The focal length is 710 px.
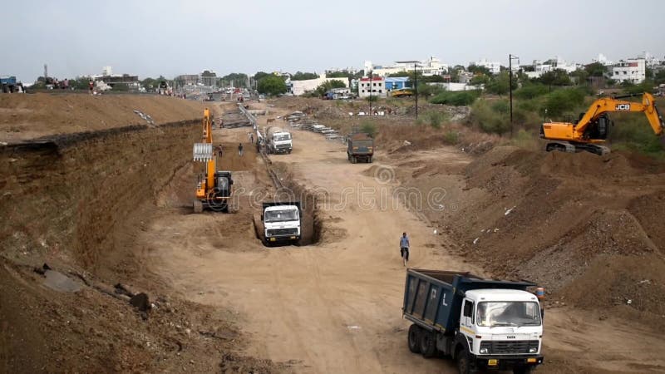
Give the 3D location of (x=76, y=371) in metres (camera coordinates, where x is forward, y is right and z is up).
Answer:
(12.35, -4.44, -3.21)

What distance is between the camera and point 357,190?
1870 inches

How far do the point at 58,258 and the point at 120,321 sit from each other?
5448 millimetres

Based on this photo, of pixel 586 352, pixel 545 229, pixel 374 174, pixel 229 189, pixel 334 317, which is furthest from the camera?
pixel 374 174

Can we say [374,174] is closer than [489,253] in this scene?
No

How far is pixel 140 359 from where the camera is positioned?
14.4m

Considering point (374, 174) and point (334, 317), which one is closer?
point (334, 317)

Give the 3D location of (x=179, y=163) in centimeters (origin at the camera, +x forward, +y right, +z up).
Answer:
(5516, -1183, 184)

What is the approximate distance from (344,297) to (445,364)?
8.07 m

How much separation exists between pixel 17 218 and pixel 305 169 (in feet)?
132

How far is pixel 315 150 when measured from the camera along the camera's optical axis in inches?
2948

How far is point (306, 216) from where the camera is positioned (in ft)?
138

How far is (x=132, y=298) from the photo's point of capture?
717 inches

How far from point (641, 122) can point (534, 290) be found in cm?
3462

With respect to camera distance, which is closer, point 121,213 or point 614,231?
point 614,231

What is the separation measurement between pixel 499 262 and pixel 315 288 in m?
7.41

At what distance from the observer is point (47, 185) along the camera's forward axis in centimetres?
2195

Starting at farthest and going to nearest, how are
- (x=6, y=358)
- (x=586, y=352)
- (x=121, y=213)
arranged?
(x=121, y=213) → (x=586, y=352) → (x=6, y=358)

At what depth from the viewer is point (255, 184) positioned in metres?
53.3

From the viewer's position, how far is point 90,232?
25.4 m

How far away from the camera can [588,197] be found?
93.1 feet

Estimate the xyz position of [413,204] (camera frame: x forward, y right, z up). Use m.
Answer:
(42.66, 4.86, -1.02)

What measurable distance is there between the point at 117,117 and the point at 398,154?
90.7ft
